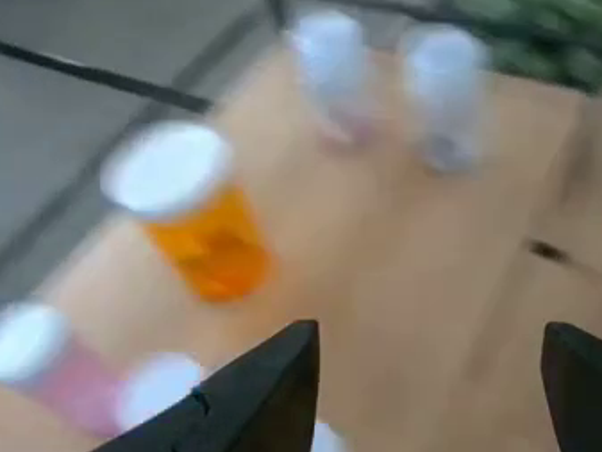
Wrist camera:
How wide should I open the fingers to get around the white cap at (165, 174) (centimeters)? Answer in JSON. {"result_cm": 4.4}
